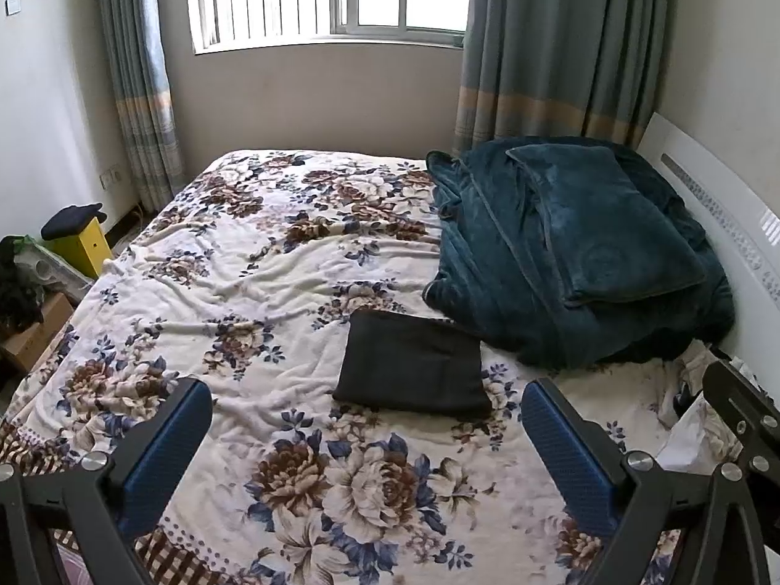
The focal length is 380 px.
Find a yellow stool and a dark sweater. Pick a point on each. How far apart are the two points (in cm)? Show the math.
Yellow stool: pixel (86, 237), depth ≈ 139.9 cm
Dark sweater: pixel (413, 372), depth ≈ 78.1 cm
Difference across the image ≈ 146.0 cm
Depth difference = 139.9 - 78.1 = 61.8 cm
Total distance = √(difference across the image² + depth difference²) = √(146.0² + 61.8²) = 158.5 cm
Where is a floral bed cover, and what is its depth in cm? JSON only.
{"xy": [237, 294], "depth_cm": 95.6}
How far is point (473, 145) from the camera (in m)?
1.586
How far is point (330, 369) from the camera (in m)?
0.807
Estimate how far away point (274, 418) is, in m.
0.697
